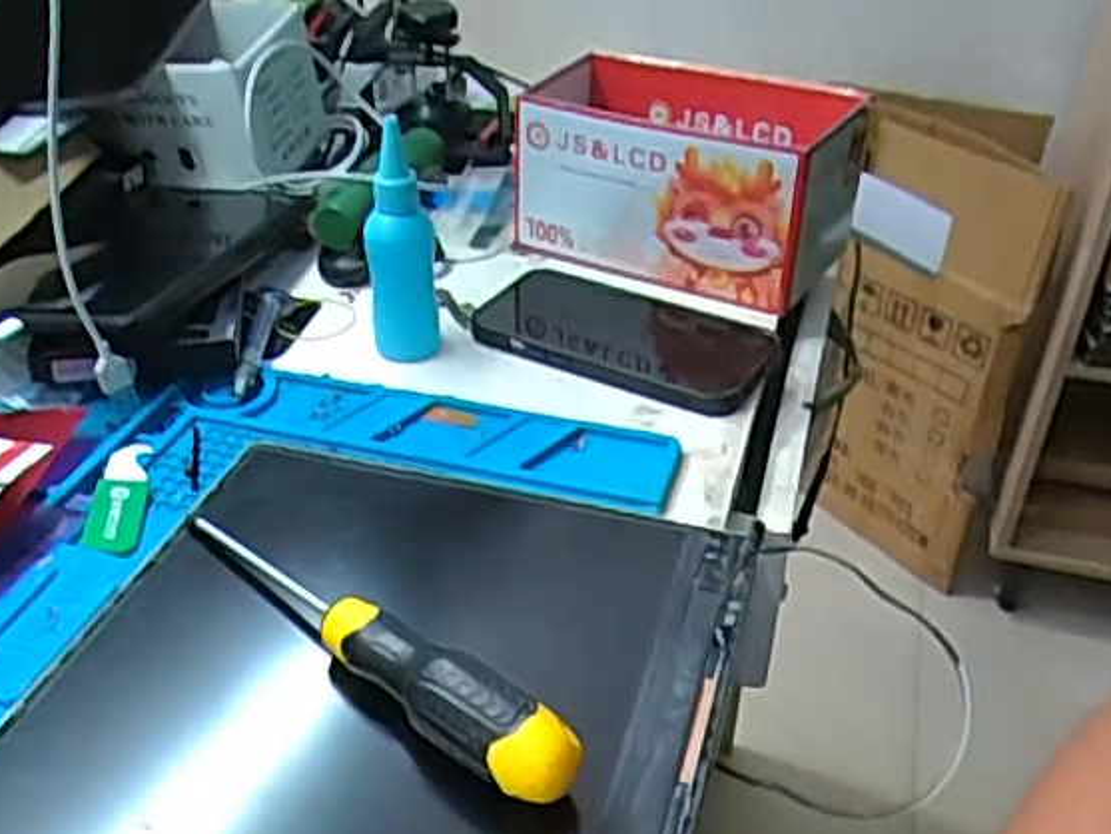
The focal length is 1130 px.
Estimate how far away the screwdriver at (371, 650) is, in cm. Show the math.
Edges: (192, 522), (575, 785)
Real size across the line of sight ≈ 15.6 cm
Apparent size = √((575 - 192)² + (785 - 522)²) = 465 px
Distance = focal length · real size / apparent size = 1130 · 15.6 / 465 = 37.9 cm
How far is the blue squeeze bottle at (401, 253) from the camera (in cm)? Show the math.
Edges: (395, 115), (404, 363)
Real size across the line of sight ≈ 12.5 cm
Apparent size = √((404 - 395)² + (363 - 115)²) = 248 px
Distance = focal length · real size / apparent size = 1130 · 12.5 / 248 = 57.0 cm
